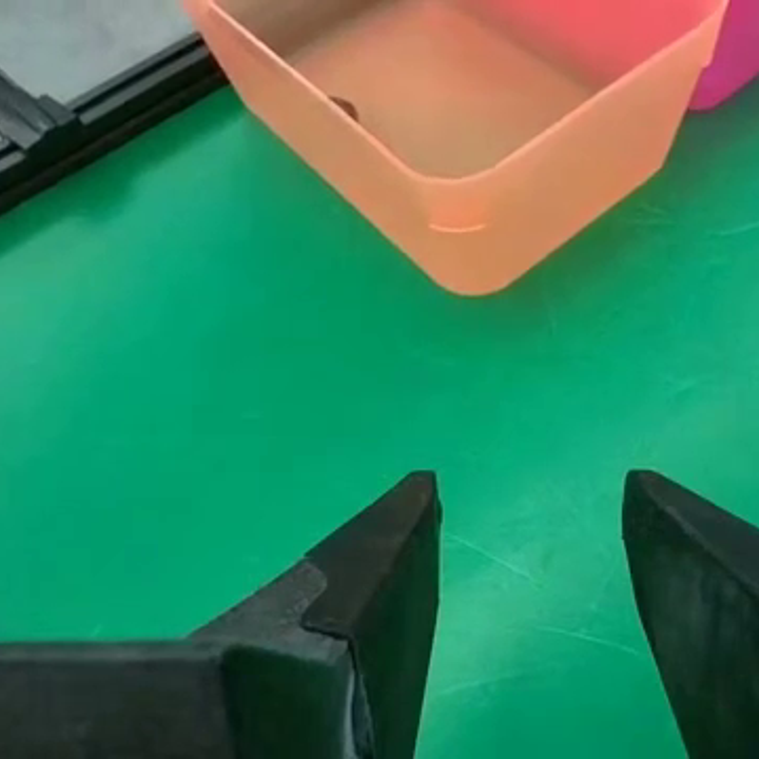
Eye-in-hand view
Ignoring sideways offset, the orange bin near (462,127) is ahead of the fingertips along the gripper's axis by 22.5 centimetres.
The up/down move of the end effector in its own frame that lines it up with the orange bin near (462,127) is 5.9 centimetres up.
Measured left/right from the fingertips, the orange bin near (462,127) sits 1.3 centimetres left.
